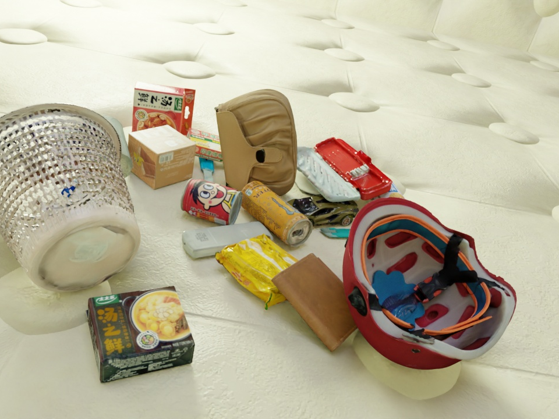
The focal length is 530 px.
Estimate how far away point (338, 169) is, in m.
1.056
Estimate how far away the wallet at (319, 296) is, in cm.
78.0
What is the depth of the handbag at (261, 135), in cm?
100.6
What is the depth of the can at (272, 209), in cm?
94.7
